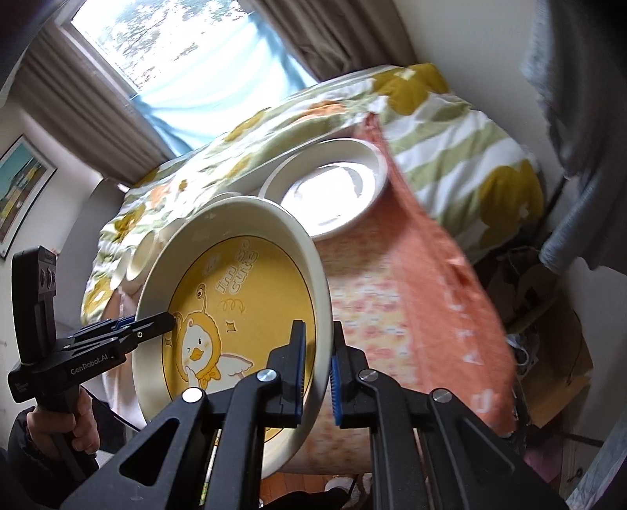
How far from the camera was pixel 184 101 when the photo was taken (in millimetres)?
1096

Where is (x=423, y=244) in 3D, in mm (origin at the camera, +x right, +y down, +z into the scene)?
(108, -23, 220)

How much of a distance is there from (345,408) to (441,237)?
16.4 cm

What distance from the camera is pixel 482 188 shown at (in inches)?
15.41

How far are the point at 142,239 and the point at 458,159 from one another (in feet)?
2.356

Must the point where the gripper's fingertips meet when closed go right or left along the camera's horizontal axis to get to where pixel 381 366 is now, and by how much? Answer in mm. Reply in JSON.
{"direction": "right", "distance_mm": 56}

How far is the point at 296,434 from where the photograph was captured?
3.34 inches

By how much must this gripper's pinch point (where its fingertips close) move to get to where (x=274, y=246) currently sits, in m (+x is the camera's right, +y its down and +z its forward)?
(-0.028, -0.051, 0.031)

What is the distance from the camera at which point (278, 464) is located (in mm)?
82

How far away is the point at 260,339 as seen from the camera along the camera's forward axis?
14.5 centimetres

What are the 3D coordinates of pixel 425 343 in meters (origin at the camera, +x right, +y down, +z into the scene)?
(0.093, 0.064, 0.179)

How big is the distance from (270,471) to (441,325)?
0.552 feet

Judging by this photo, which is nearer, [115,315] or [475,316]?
[475,316]

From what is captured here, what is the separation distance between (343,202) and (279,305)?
18.7cm

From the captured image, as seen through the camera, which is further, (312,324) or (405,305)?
(405,305)

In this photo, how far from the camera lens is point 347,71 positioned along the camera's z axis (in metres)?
0.956

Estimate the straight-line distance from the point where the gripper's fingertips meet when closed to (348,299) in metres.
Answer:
0.106

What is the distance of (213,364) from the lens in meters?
0.156

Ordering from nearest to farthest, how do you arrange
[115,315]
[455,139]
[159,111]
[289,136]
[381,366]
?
[381,366]
[115,315]
[455,139]
[289,136]
[159,111]

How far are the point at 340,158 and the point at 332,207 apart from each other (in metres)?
0.087

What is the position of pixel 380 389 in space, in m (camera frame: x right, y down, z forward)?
(0.022, 0.040, 0.071)

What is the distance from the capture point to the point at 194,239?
0.190 meters

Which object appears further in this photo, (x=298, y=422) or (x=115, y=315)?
(x=115, y=315)

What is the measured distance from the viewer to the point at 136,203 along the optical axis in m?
1.174

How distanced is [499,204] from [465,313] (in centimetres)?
39.1

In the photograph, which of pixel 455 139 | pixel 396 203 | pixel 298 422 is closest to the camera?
pixel 298 422

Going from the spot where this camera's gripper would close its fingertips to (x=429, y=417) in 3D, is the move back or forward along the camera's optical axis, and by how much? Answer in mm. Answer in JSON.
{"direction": "back", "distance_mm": 68}
